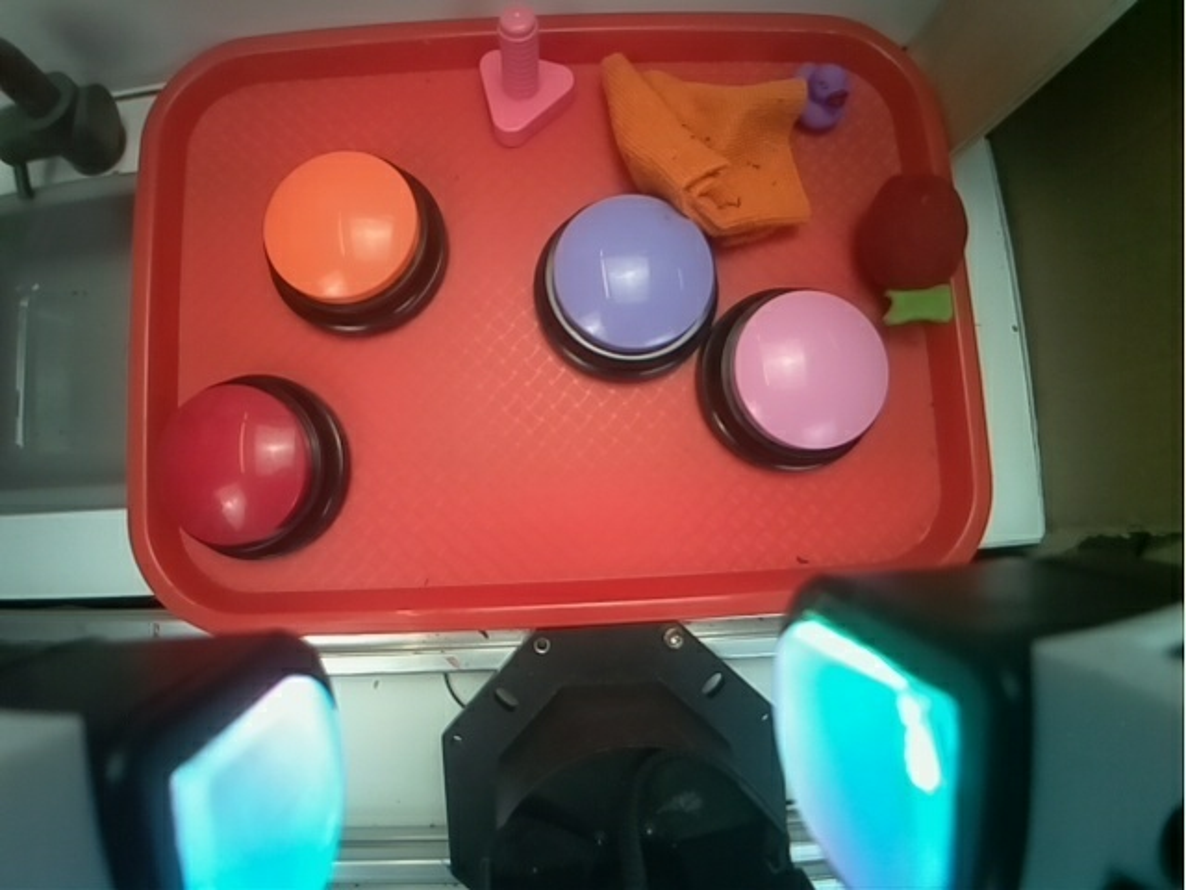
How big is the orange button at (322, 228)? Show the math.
Actual size ≈ 7.3 cm
Edge pixels: (264, 228), (419, 228)
Apparent size = 419 - 264 = 155 px
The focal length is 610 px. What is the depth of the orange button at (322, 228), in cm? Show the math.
Depth = focal length * actual size / apparent size = 610 * 7.3 / 155 = 28.7 cm
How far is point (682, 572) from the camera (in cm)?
29.3
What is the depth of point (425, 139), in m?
0.309
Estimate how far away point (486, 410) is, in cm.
29.8
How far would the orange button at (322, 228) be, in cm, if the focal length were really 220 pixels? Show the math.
Depth = focal length * actual size / apparent size = 220 * 7.3 / 155 = 10.4 cm
